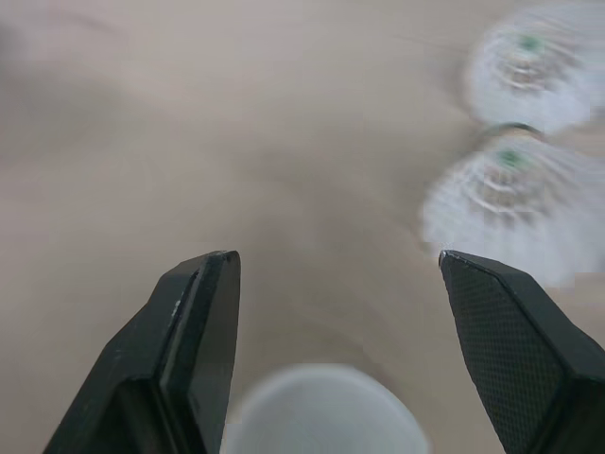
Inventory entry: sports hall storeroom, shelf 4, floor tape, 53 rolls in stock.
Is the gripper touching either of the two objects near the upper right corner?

No, the gripper is not touching either of them.

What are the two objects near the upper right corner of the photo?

Shuttlecocks

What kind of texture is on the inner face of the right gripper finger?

A fine grid-like texture

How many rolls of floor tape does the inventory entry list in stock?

The entry lists 53 rolls of floor tape in stock.

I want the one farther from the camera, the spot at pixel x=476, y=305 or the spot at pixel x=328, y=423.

The spot at pixel x=328, y=423.

